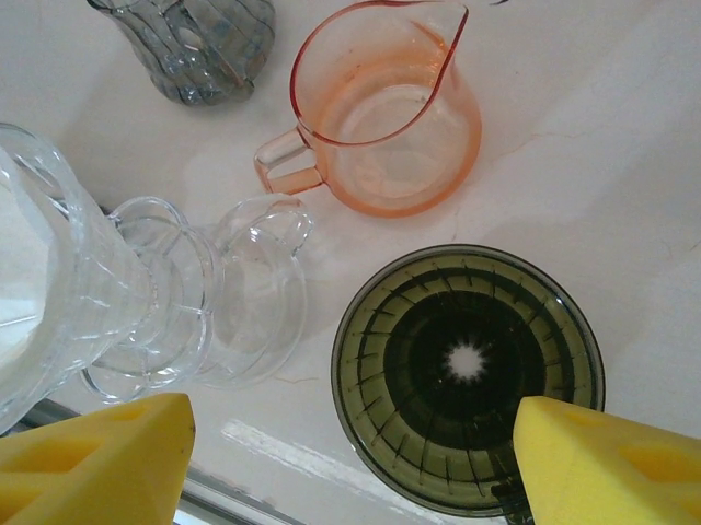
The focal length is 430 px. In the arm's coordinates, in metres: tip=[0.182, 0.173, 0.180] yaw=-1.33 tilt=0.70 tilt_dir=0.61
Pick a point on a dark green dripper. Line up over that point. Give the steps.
Dark green dripper: at (468, 372)
Spot straight below the gripper: (431, 372)
Error right in the image: about 0.018 m
Error up in the image: about 0.000 m
Image right, in the arm's axes = (cos(yaw), sin(yaw)) = (cos(-1.33), sin(-1.33)) = (0.238, -0.971)
Image up, in the arm's axes = (-sin(yaw), cos(yaw)) = (0.971, 0.238)
Move = error right * image right + error up * image up = 0.018 * (0.238, -0.971) + 0.000 * (0.971, 0.238) = (0.004, -0.017) m
Target = tip + move = (0.182, 0.173) + (0.004, -0.017) = (0.186, 0.156) m
Length of the move = sqrt(0.004^2 + (-0.017)^2) = 0.017 m
Already lined up (within 0.02 m)? 0.017 < 0.02, so yes
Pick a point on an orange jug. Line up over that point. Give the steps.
Orange jug: at (383, 120)
Spot straight below the gripper: (431, 372)
Error right in the image: about -0.029 m
Error up in the image: about 0.162 m
Image right, in the arm's axes = (cos(yaw), sin(yaw)) = (cos(-1.33), sin(-1.33)) = (0.238, -0.971)
Image up, in the arm's axes = (-sin(yaw), cos(yaw)) = (0.971, 0.238)
Move = error right * image right + error up * image up = -0.029 * (0.238, -0.971) + 0.162 * (0.971, 0.238) = (0.150, 0.067) m
Target = tip + move = (0.182, 0.173) + (0.150, 0.067) = (0.332, 0.240) m
Length of the move = sqrt(0.150^2 + 0.067^2) = 0.164 m
Already lined up (within 0.02 m)? 0.164 >= 0.02, so no
